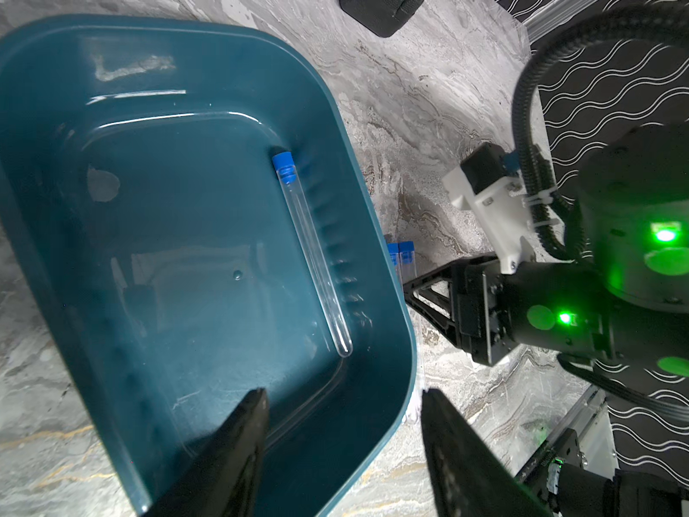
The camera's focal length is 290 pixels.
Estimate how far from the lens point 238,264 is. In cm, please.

It's about 20.2 centimetres away.

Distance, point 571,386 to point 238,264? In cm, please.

Looks like 59.6 centimetres.

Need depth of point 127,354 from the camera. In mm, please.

Estimated at 161 millimetres.

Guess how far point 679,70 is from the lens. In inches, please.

I'd estimate 18.9 inches.

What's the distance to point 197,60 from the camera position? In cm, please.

Approximately 15.7 centimetres.

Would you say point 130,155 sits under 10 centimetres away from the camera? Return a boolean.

false

